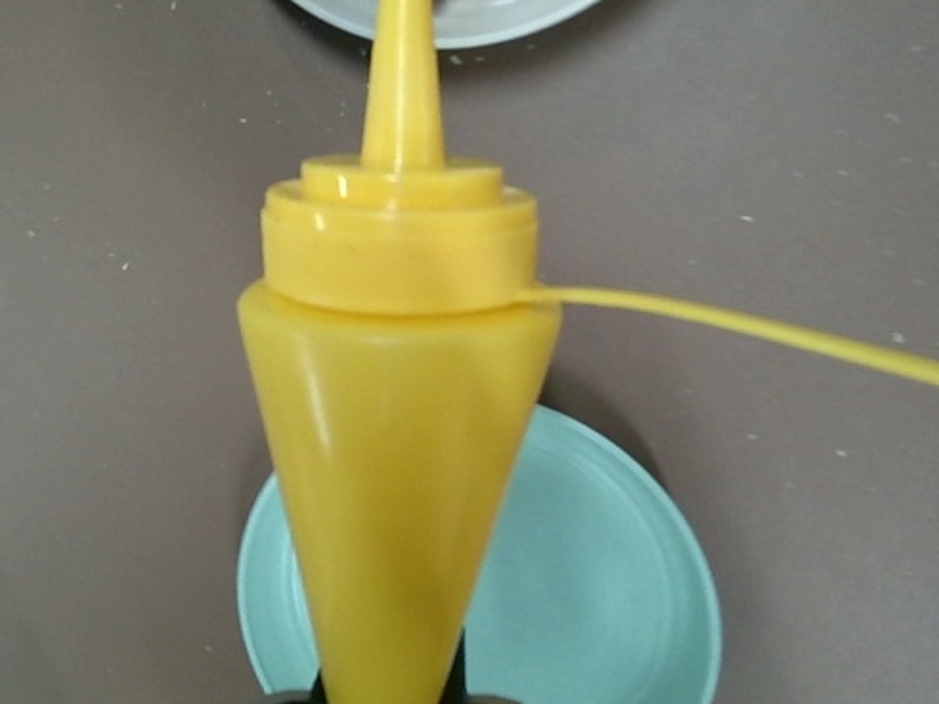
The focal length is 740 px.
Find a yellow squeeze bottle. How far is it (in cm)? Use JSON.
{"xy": [398, 360], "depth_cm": 9.0}
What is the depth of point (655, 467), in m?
0.29
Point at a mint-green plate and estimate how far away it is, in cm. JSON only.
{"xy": [593, 618], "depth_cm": 30.6}
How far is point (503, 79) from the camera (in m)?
0.28
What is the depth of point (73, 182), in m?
0.32
